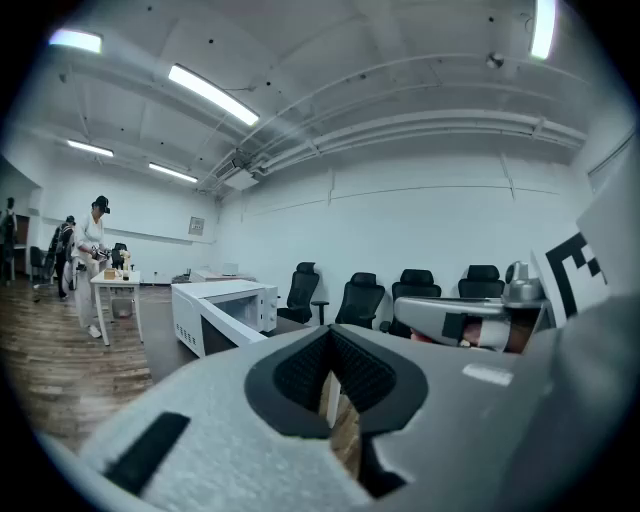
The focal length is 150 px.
* **more distant: the spot at pixel (274, 310) or the spot at pixel (213, 136):** the spot at pixel (213, 136)
* **more distant of the spot at pixel (318, 164) / the spot at pixel (405, 290):** the spot at pixel (318, 164)
* **the spot at pixel (412, 141) distance from viewpoint:** 1.7 meters
* **the spot at pixel (272, 150) range from camera:** 2.9 meters
* **the spot at pixel (437, 228) camera range:** 1.5 meters
